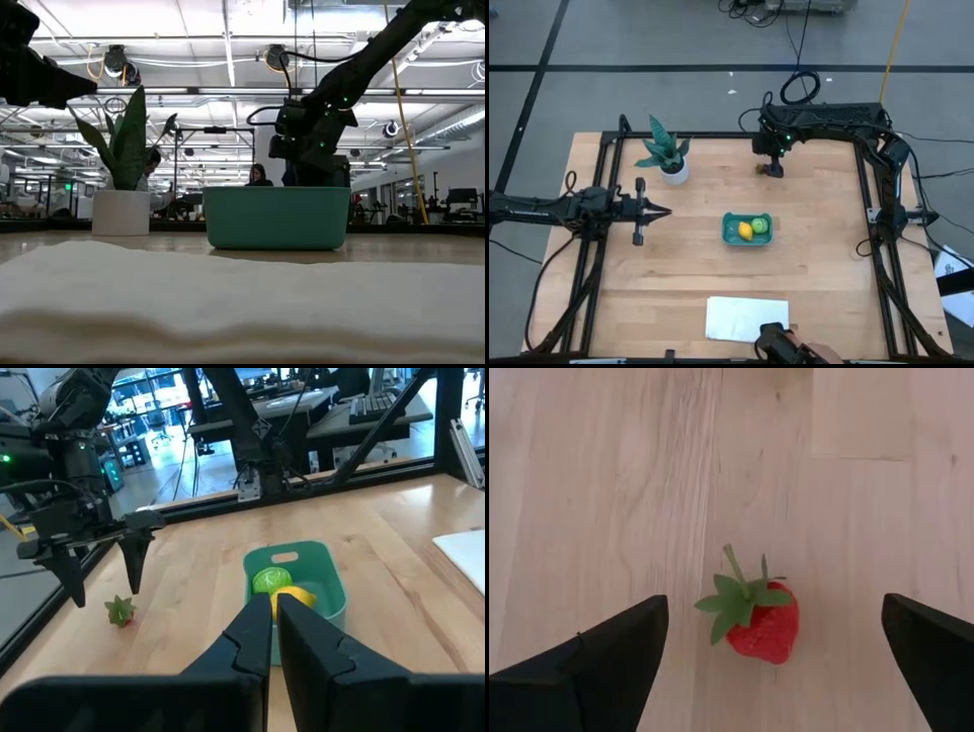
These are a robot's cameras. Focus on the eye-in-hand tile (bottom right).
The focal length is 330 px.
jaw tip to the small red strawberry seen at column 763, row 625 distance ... 11 mm.
